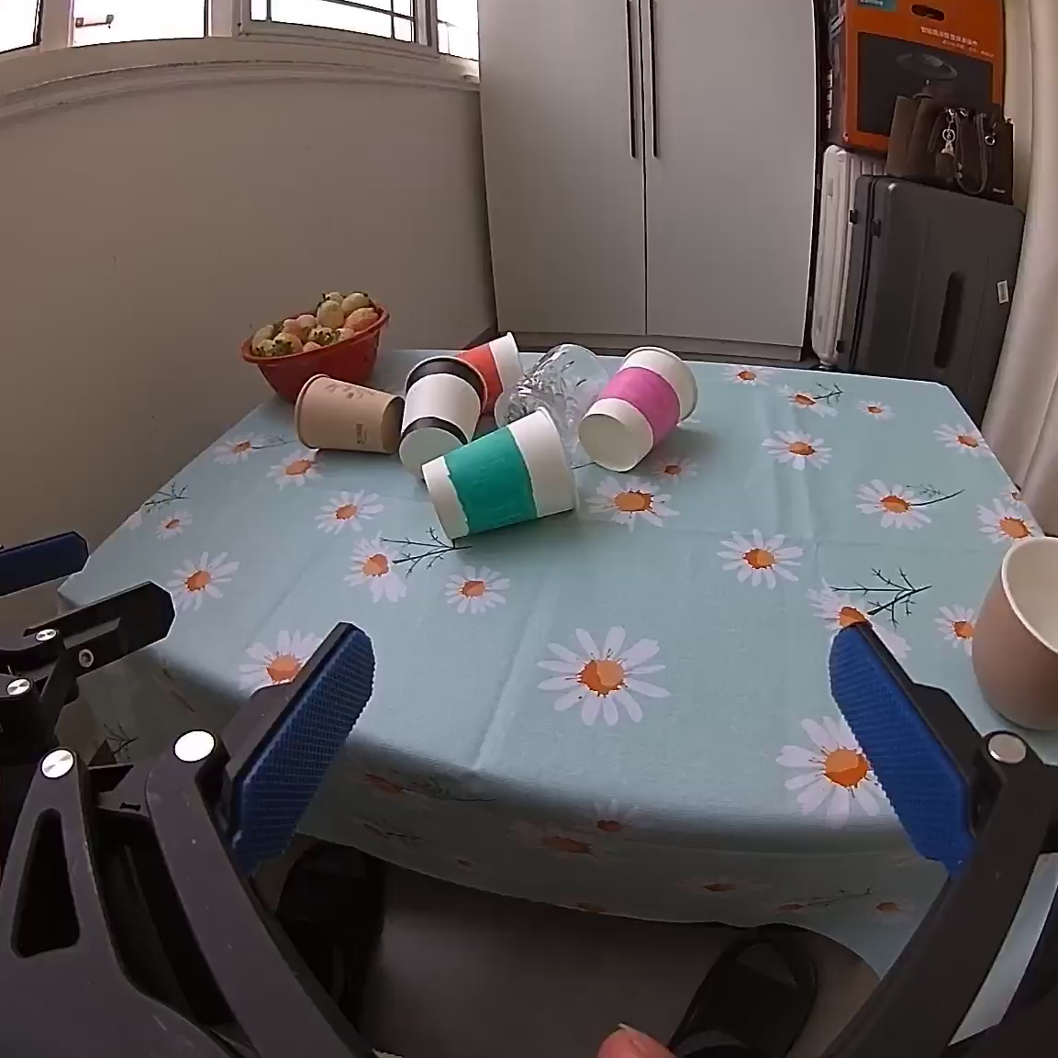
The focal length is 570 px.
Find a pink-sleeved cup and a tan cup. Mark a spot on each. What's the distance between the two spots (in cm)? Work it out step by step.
Pink-sleeved cup: pixel (651, 393), depth: about 43.6 cm
Tan cup: pixel (335, 414), depth: about 45.3 cm
Difference in the image plane: about 27.0 cm
Depth difference = 45.3 - 43.6 = 1.7 cm
Distance = sqrt(difference in the image plane^2 + depth difference^2) = sqrt(27.0^2 + 1.7^2) = 27.1 cm
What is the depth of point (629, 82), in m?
1.343
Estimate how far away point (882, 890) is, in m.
0.225
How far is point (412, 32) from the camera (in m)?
1.139
